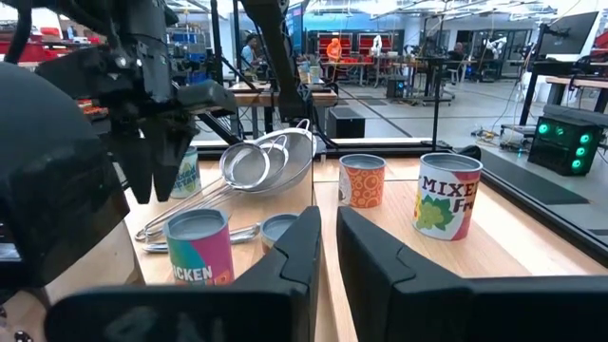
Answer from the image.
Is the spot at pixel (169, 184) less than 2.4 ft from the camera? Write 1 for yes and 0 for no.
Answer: 1
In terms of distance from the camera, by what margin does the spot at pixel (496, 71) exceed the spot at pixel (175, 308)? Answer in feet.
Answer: 15.0 ft
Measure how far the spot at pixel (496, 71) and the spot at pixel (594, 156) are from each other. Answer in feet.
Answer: 6.5 ft
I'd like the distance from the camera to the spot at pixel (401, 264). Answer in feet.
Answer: 0.2 ft
